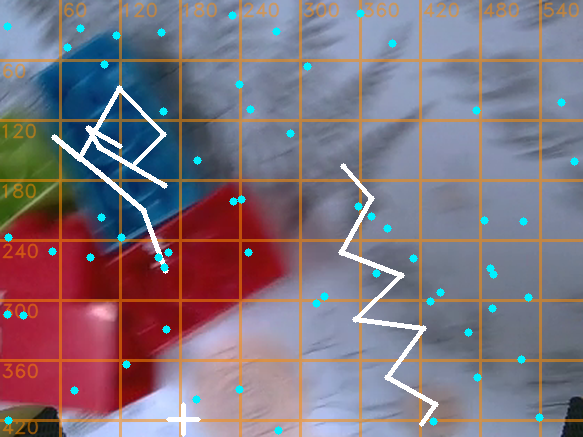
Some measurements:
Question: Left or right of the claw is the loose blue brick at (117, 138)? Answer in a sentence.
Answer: I'm going with left.

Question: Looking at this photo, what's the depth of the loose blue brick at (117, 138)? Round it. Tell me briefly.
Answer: 17 centimeters or so.

